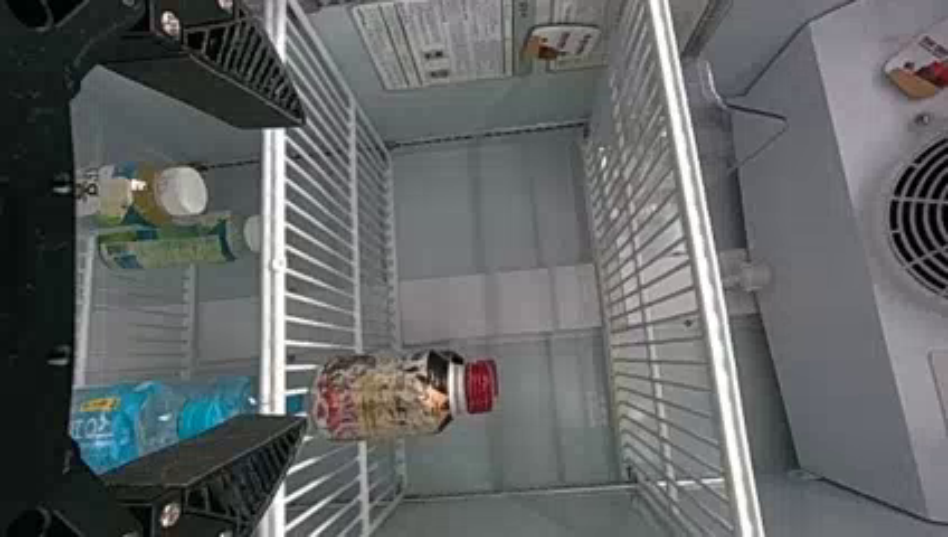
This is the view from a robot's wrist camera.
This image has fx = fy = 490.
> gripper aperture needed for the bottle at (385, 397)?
Roughly 0.057 m
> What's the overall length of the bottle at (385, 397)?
Roughly 0.134 m
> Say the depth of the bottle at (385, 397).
Roughly 0.348 m
